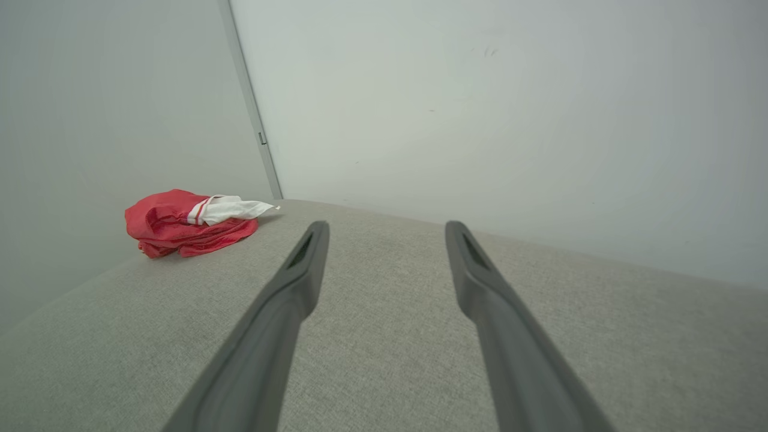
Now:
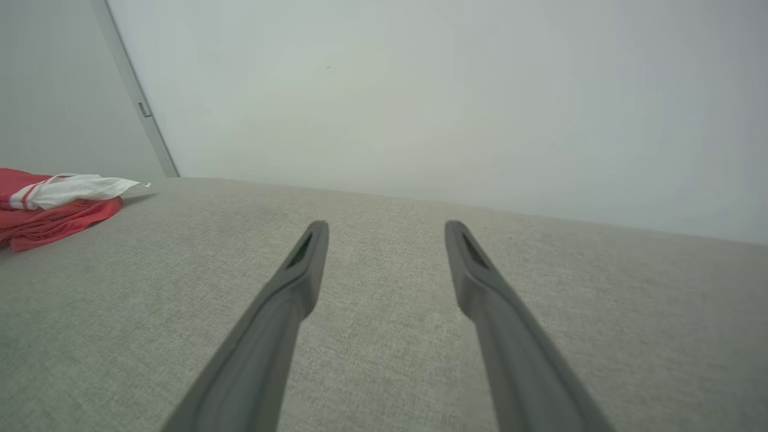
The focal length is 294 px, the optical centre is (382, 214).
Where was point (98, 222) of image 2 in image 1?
[244, 237]
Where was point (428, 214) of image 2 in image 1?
[535, 257]
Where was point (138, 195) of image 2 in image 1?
[268, 216]
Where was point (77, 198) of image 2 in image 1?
[230, 217]
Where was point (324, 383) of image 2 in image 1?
[477, 402]
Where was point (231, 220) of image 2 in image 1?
[357, 247]
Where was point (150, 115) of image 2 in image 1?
[266, 143]
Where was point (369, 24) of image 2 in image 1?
[477, 76]
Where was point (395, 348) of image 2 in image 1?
hidden
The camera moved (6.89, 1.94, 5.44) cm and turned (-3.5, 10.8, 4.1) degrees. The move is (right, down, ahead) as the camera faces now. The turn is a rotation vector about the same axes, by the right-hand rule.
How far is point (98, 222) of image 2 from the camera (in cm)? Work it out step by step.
Match in image 1: (244, 237)
Lens distortion: too large to triangulate
Estimated depth ≈ 38.1 cm
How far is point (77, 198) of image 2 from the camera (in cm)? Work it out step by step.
Match in image 1: (230, 217)
Lens distortion: too large to triangulate
Estimated depth ≈ 36.6 cm
